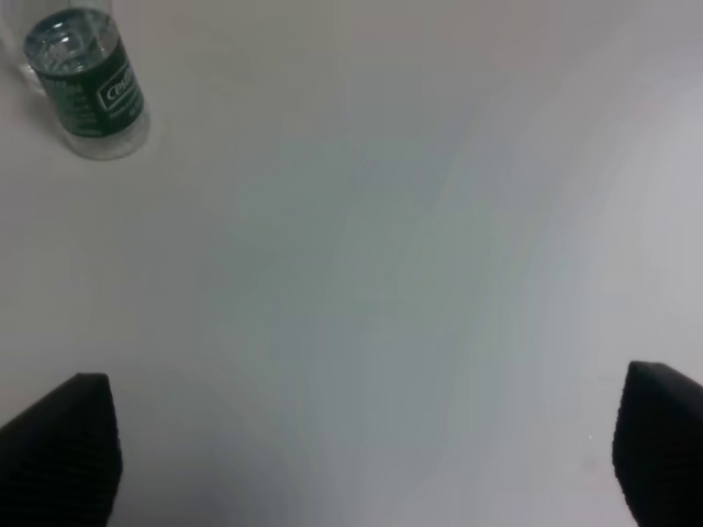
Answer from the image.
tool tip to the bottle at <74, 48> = 34.9 centimetres
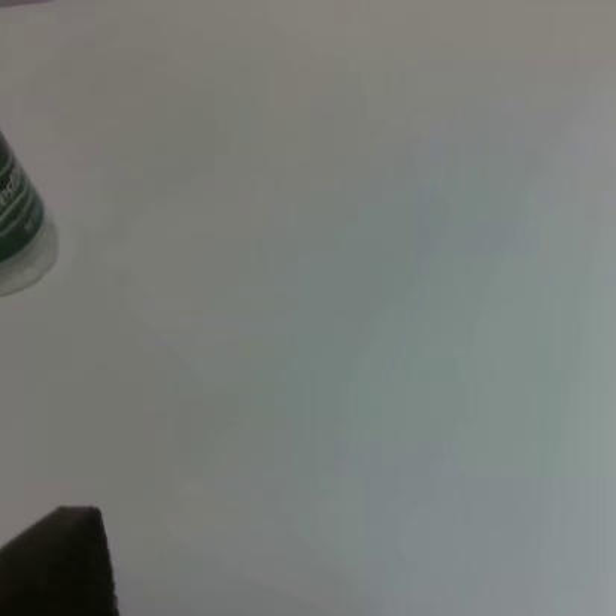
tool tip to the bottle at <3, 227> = 36.4 centimetres
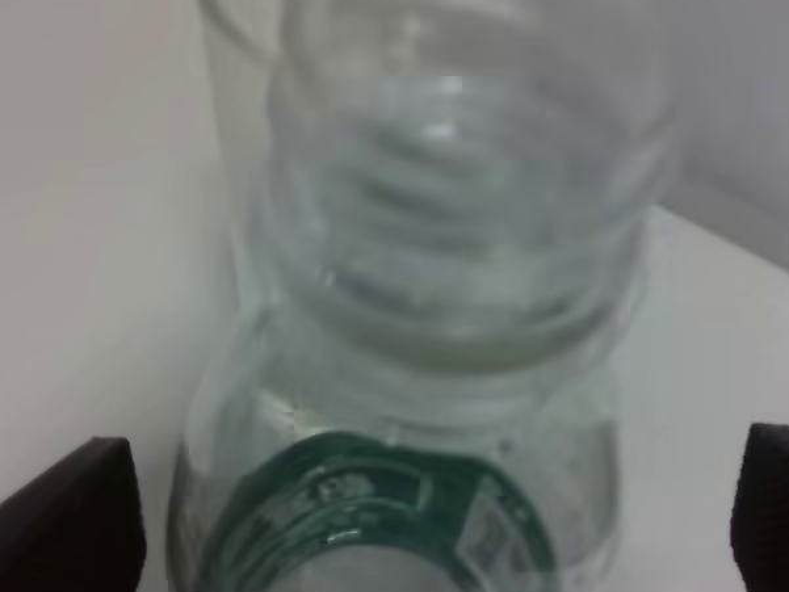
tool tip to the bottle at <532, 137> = 25.2 centimetres
